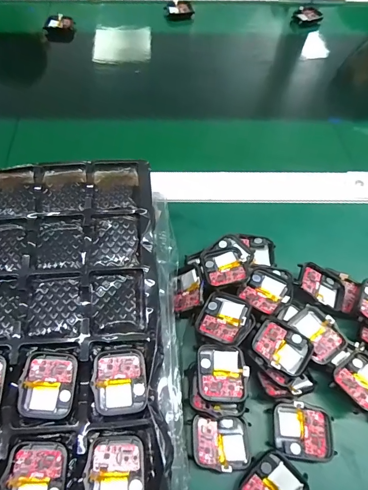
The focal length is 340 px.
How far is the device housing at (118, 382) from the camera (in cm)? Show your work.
Endpoints: (118, 350), (118, 415)
True span ≈ 4.6 cm
Apparent span = 415 - 350 = 65 px
Depth = focal length · true span / apparent span = 340 · 4.6 / 65 = 24.1 cm
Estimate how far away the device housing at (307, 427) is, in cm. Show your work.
Endpoints: (302, 402), (302, 460)
True span ≈ 4.5 cm
Apparent span = 460 - 402 = 58 px
Depth = focal length · true span / apparent span = 340 · 4.5 / 58 = 26.4 cm
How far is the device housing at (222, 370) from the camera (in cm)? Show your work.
Endpoints: (223, 346), (224, 403)
True span ≈ 4.4 cm
Apparent span = √((224 - 223)² + (403 - 346)²) = 57 px
Depth = focal length · true span / apparent span = 340 · 4.4 / 57 = 26.2 cm
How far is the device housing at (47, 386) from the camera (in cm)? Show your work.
Endpoints: (47, 353), (47, 419)
True span ≈ 4.6 cm
Apparent span = 419 - 353 = 66 px
Depth = focal length · true span / apparent span = 340 · 4.6 / 66 = 23.7 cm
